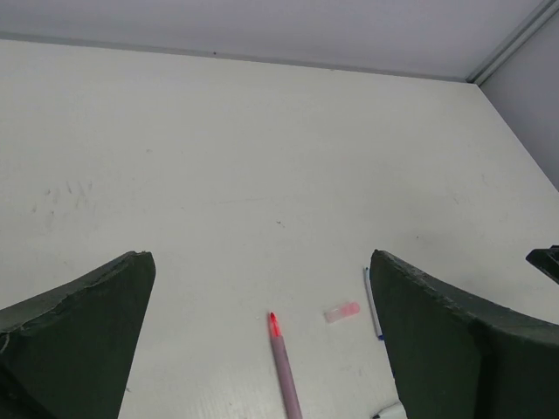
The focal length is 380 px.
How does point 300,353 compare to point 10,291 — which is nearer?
point 10,291

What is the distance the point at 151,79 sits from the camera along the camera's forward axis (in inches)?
19.85

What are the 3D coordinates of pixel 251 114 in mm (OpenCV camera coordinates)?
(-40, -134, 540)

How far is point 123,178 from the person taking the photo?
1.347ft

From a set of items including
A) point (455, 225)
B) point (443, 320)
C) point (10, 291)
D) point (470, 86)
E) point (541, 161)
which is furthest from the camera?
point (470, 86)

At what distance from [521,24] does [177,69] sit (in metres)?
0.68

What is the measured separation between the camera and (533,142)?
80.3 centimetres

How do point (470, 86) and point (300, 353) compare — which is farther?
point (470, 86)

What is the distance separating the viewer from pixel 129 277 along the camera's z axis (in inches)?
4.87

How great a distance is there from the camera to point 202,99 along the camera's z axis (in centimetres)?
51.9

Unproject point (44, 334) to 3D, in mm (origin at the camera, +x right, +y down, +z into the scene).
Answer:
(-49, 26, 75)

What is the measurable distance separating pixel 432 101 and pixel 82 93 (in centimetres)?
60.6

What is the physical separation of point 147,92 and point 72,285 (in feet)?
1.44

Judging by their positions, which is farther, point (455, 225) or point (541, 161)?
point (541, 161)

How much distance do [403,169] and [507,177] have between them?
0.24 m

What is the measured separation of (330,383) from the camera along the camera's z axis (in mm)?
376

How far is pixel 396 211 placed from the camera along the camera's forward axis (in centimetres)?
54.5

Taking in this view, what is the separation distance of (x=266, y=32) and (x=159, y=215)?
35.3cm

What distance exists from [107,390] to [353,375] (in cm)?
33.1

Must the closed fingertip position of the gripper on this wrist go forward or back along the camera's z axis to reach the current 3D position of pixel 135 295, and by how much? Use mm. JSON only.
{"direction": "back", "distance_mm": 20}

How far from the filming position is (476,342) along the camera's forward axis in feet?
0.25

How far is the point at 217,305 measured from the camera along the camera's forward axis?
1.231ft

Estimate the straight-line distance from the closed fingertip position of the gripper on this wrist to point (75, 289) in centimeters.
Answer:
6.9

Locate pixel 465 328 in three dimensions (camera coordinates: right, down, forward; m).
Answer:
(0.039, 0.025, 0.081)

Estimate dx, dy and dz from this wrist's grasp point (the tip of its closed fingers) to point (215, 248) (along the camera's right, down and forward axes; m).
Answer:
(-0.061, 0.022, 0.259)

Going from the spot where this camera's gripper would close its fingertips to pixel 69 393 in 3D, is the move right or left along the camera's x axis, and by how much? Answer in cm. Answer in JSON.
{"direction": "left", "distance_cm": 4.1}

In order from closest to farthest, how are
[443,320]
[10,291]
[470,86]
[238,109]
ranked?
[443,320]
[10,291]
[238,109]
[470,86]
